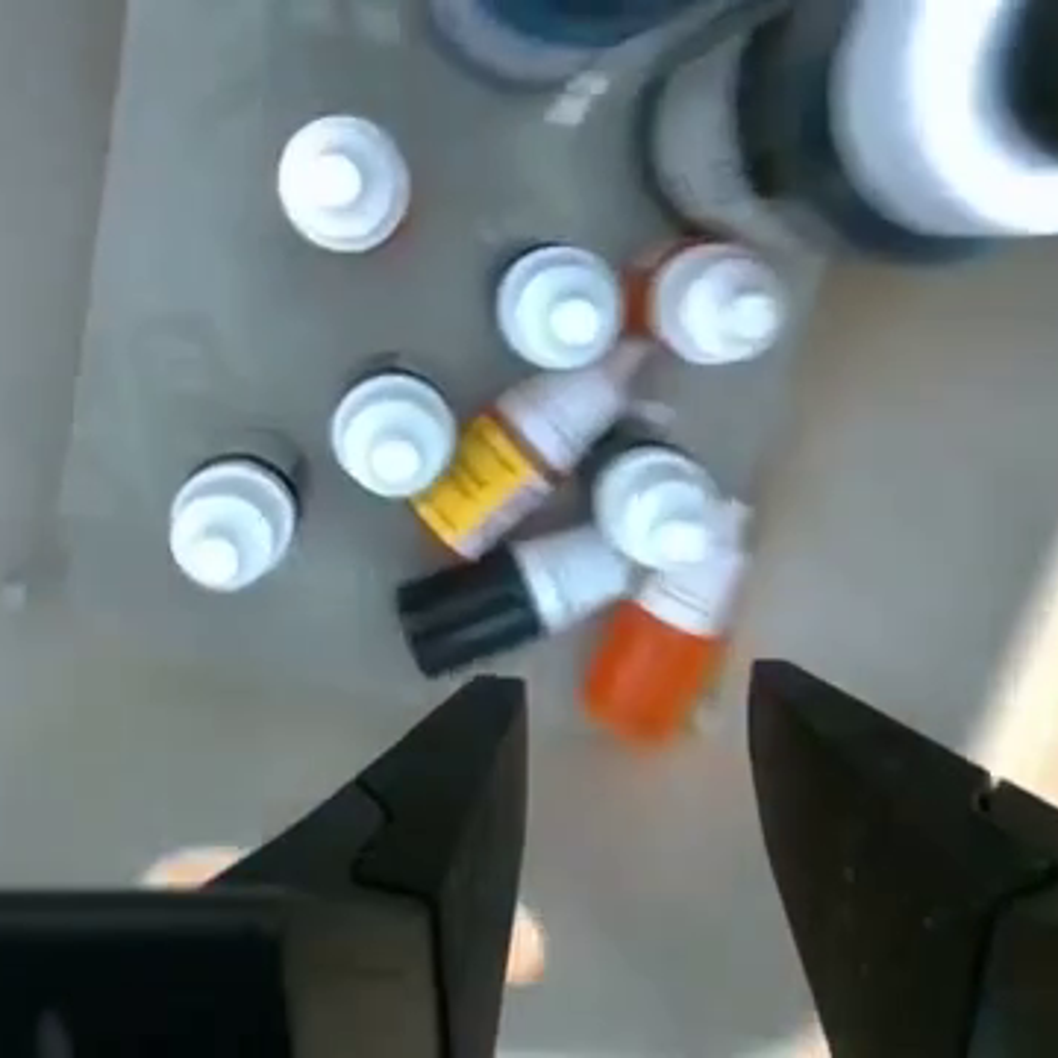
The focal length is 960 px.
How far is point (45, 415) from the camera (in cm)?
15.3
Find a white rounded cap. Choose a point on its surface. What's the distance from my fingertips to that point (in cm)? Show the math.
Where the fingertips would meet: pixel (641, 695), depth ≈ 10.9 cm
White rounded cap: pixel (389, 427), depth ≈ 13.5 cm
Forward = object depth − fingertip depth = 13.5 − 10.9 = 2.6 cm
Right of the fingertips ≈ -3.3 cm
Down from the fingertips ≈ -3.3 cm
Straight-line distance = √(forward² + right² + down²) = √(2.6² + (-3.3)² + (-3.3)²) = 5.3 cm
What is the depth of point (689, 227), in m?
0.166
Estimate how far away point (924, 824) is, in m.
0.068
